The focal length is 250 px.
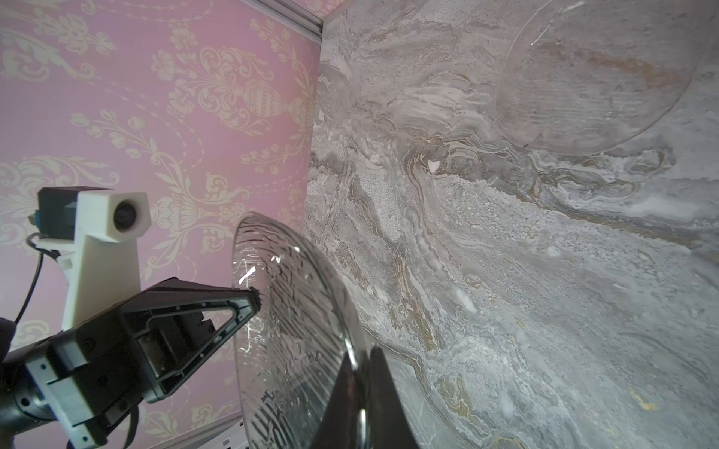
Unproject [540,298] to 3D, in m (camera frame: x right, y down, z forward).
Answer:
(0.187, 0.078, 0.264)

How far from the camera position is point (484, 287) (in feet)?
1.013

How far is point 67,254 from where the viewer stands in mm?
168

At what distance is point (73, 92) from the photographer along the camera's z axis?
436 millimetres

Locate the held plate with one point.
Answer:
(287, 330)

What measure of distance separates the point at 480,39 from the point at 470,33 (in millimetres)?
19

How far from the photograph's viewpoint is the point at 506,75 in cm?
29.6

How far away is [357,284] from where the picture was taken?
0.493 m

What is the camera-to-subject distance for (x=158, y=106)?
19.99 inches

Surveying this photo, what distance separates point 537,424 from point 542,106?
0.312 meters

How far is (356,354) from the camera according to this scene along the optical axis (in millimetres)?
87

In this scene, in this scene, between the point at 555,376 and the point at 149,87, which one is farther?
the point at 149,87

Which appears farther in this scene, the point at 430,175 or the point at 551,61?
the point at 430,175

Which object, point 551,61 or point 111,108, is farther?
point 111,108

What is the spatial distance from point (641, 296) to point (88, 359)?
15.51 inches

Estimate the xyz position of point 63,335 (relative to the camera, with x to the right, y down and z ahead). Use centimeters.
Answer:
(-16.9, 6.2, 14.3)

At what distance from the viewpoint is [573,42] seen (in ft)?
0.821

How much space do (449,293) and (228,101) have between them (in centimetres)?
60.1
